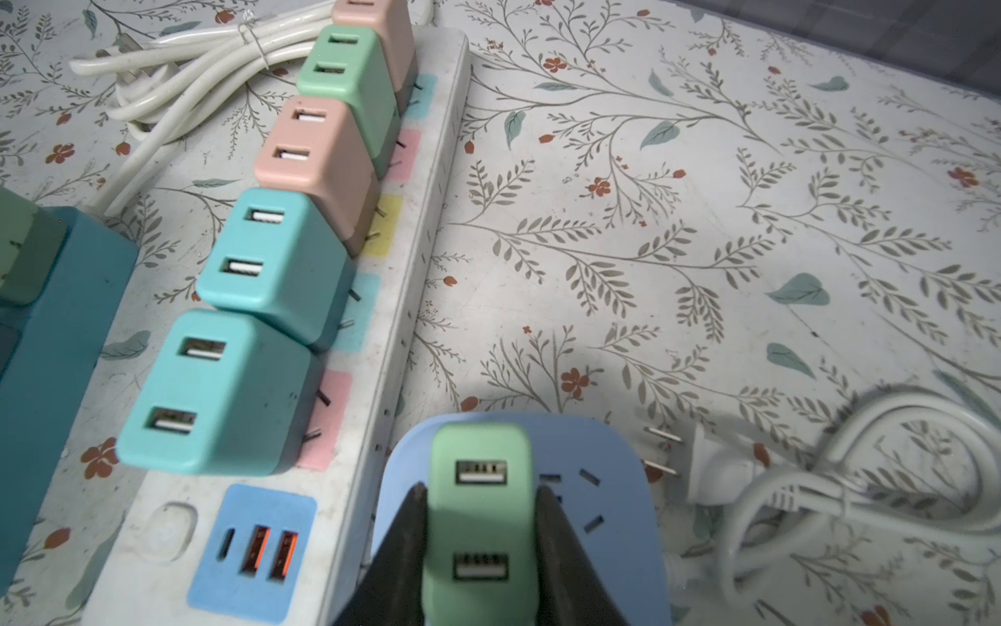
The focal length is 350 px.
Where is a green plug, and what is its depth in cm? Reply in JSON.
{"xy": [480, 520], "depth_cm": 8.1}
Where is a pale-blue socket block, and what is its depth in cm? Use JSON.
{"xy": [611, 450], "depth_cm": 12.8}
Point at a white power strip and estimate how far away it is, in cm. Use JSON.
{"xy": [379, 325], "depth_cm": 14.7}
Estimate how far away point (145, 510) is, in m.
0.122
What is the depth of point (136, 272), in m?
0.193
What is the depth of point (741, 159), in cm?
22.1
